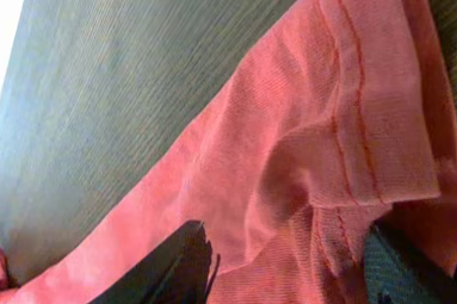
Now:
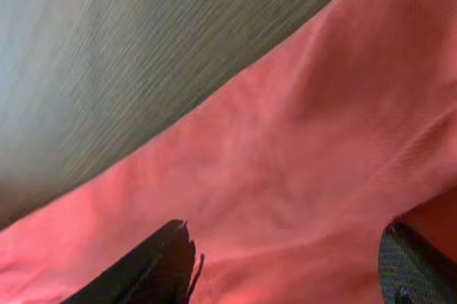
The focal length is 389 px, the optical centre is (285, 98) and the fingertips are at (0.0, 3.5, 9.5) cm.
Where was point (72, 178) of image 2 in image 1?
[83, 228]
